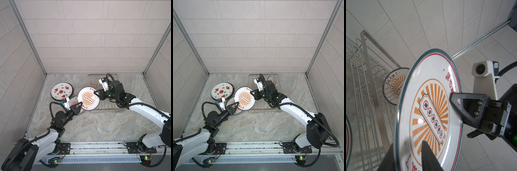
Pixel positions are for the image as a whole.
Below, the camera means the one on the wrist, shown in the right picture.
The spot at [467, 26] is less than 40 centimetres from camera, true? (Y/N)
N
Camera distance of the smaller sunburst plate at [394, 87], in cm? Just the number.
41.7
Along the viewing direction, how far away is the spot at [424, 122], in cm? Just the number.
11.9
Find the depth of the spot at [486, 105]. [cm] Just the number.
22.3
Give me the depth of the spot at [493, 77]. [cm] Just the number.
24.1
